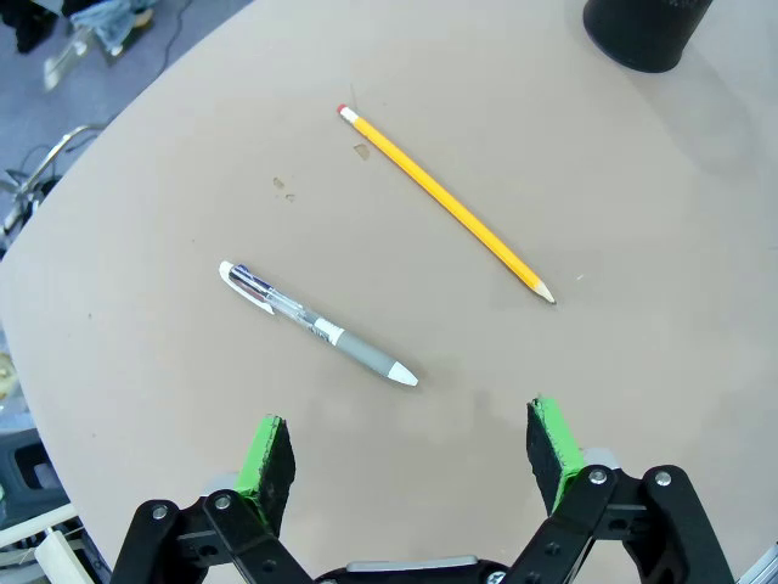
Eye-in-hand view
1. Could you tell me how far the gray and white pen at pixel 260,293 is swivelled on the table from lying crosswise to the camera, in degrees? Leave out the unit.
30
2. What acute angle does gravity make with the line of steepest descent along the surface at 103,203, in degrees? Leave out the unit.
90
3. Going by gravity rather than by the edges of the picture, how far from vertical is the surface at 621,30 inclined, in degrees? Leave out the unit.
1
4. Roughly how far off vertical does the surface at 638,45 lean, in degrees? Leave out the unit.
1
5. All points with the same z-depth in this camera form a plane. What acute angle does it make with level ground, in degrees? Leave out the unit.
12
